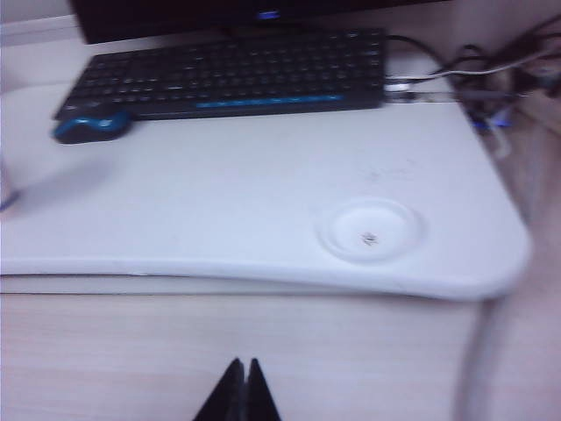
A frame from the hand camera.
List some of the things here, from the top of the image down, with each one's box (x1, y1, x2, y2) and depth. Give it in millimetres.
1. black keyboard: [55, 29, 385, 119]; 488 mm
2. black cable: [387, 35, 445, 67]; 564 mm
3. black cable: [457, 44, 488, 58]; 573 mm
4. black computer mouse: [53, 103, 132, 144]; 471 mm
5. white cable: [485, 118, 512, 160]; 448 mm
6. white plastic lid: [318, 198, 423, 262]; 292 mm

